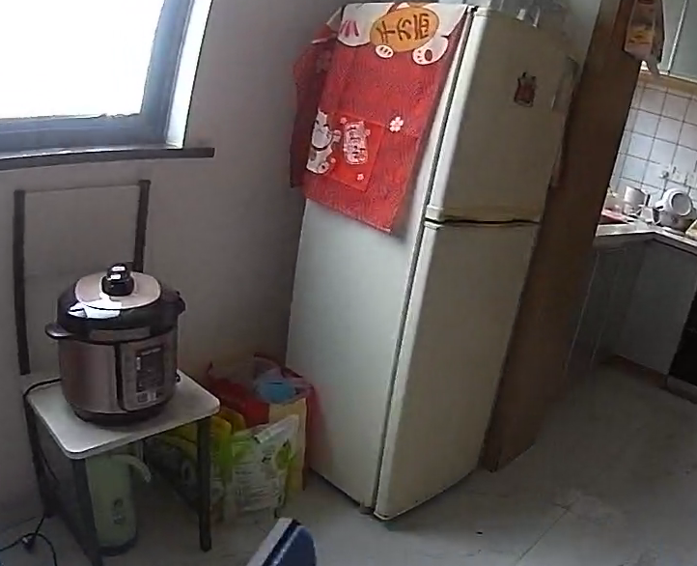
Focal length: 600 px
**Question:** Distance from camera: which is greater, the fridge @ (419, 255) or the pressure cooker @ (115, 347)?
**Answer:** The fridge

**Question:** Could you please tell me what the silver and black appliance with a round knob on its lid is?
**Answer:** It is an electric pressure cooker.

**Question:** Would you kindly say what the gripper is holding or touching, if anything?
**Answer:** The gripper doesn't appear to be holding or touching anything in view.

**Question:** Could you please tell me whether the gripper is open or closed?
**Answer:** It can't be clearly told from this view.

